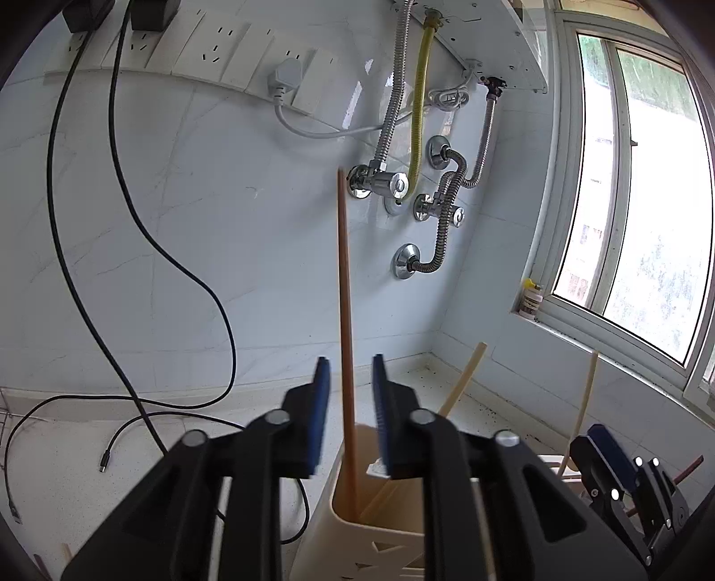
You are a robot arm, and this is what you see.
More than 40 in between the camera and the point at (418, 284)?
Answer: no
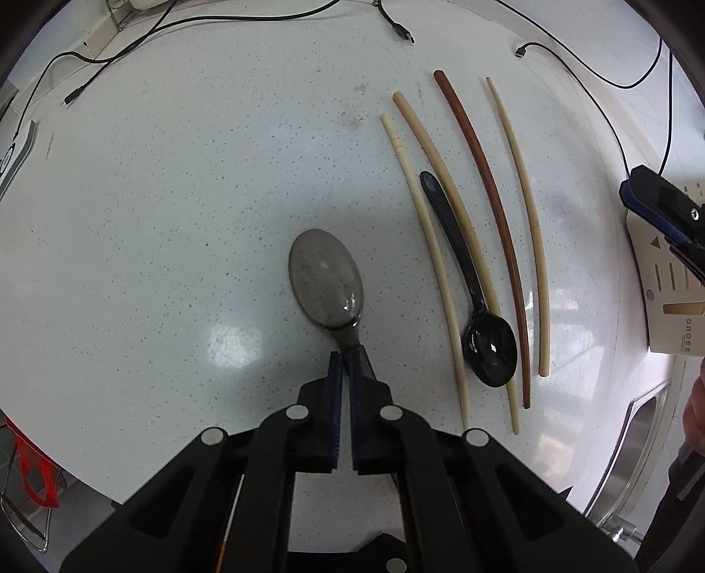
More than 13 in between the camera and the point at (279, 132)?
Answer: no
